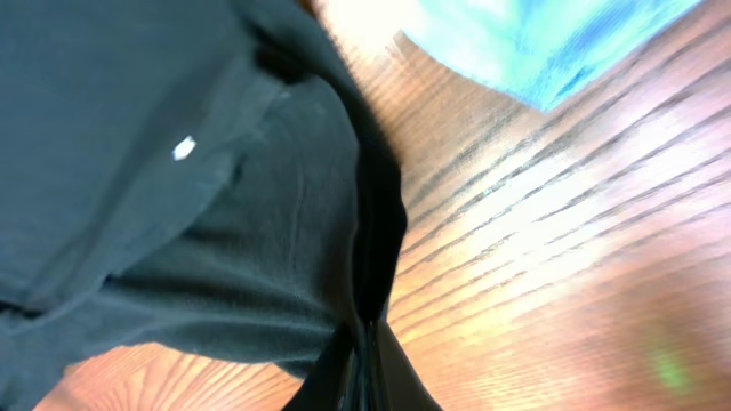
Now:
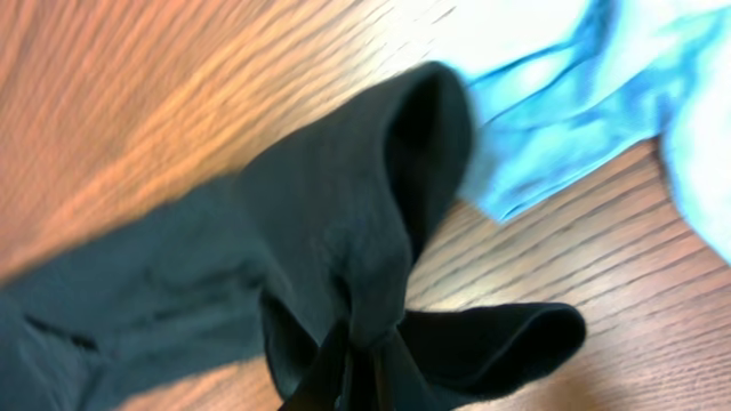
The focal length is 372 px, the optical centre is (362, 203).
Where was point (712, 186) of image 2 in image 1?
out of view
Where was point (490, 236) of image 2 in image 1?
[530, 139]
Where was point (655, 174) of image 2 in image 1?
out of view
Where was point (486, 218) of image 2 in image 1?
[519, 109]
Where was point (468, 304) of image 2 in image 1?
[503, 240]
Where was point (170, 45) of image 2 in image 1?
out of view
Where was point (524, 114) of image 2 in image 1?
out of view
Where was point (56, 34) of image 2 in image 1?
out of view
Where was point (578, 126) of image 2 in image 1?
out of view
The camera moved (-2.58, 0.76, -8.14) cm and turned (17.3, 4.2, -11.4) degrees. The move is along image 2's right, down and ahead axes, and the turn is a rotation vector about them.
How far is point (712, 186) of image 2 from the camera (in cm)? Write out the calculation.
In image 1: out of view, so can't triangulate
Depth by eye ≈ 15.9 cm
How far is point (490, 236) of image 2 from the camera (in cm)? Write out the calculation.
In image 1: (530, 139)
Lens distortion: small
Without the rotation = (530, 139) rotated by (-17.3, -4.2, 11.4) degrees = (497, 283)
Parallax in y = 283 - 236 = 47 px
Pixels from centre = 283 - 203 = 80 px
Depth = (focal length · move down - pixels from centre · move ahead) / parallax = (372 · 0.76 - 80 · (-8.14)) / 47 = (282.72 - (-651.2)) / 47 = 933.92 / 47 = 19.9 cm
